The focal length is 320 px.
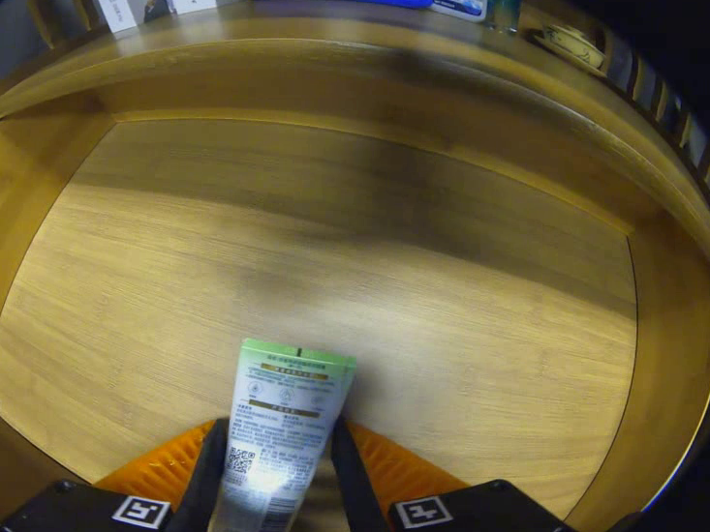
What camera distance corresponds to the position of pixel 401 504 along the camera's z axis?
6.4cm

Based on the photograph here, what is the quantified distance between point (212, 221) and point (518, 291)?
0.193 meters

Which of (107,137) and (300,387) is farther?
(107,137)

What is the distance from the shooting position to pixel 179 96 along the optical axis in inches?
7.38

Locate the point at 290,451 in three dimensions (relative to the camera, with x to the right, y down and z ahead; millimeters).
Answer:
(-23, 87, 108)

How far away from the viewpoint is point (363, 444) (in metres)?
0.112

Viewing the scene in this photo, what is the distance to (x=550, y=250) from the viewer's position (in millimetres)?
197

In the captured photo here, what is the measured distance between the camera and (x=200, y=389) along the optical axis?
0.132m

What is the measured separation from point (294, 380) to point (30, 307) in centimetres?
20.4

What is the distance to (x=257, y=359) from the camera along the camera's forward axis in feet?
0.370

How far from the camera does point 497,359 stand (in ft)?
0.520

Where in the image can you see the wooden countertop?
(202, 43)

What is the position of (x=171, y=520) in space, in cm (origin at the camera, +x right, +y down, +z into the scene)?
(-4.5, 8.0, 4.7)

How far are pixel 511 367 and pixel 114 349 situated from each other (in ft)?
0.741

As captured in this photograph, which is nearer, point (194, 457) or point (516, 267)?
point (194, 457)

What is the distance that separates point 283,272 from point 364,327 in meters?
0.054

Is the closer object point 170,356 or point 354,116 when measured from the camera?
point 170,356

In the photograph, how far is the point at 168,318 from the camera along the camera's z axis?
0.146m
